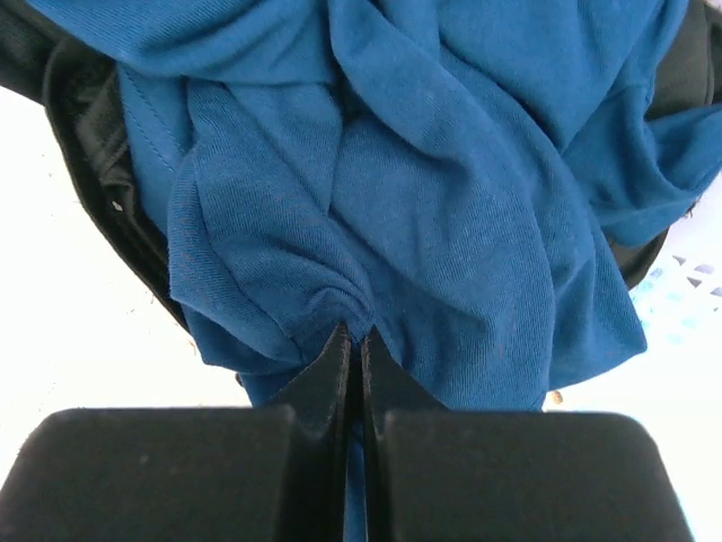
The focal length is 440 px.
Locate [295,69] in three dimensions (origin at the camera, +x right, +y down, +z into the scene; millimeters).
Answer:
(-18, -57, 123)

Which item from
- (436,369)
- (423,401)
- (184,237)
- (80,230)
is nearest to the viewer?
(423,401)

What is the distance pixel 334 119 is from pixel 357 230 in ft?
0.110

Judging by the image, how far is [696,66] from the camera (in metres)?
0.157

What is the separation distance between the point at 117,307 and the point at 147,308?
13 mm

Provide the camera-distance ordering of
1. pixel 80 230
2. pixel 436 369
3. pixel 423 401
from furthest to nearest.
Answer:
pixel 80 230
pixel 436 369
pixel 423 401

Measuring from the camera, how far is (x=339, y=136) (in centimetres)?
13.1

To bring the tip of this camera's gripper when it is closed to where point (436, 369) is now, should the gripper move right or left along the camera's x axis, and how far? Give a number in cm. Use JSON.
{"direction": "right", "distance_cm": 2.5}

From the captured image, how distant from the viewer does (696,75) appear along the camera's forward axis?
15.8cm

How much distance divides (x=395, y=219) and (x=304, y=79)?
4.7cm

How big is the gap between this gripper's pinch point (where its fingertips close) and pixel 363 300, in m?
0.022

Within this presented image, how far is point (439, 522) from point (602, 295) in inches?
5.71

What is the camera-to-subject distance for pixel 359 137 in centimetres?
13.3

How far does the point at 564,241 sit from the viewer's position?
0.133 meters

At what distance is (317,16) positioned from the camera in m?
0.120

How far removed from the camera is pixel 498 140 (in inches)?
4.83

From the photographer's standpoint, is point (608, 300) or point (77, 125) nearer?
point (77, 125)

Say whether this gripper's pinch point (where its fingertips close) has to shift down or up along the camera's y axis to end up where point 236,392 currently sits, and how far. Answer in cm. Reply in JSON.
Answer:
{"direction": "down", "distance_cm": 3.8}

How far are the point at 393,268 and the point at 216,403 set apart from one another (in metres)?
0.135

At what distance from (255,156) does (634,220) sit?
13.1 centimetres

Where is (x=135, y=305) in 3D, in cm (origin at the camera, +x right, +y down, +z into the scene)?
(-10.5, 1.4, 20.6)

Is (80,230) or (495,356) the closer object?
(495,356)

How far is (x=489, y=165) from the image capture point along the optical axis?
12.1 cm

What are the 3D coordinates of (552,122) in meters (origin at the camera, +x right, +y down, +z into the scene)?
(0.060, -0.048, 0.138)

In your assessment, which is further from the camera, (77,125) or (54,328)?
(54,328)

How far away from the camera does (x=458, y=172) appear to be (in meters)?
0.122

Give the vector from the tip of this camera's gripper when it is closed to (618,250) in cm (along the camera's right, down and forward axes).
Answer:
(10.9, -3.0, 3.4)
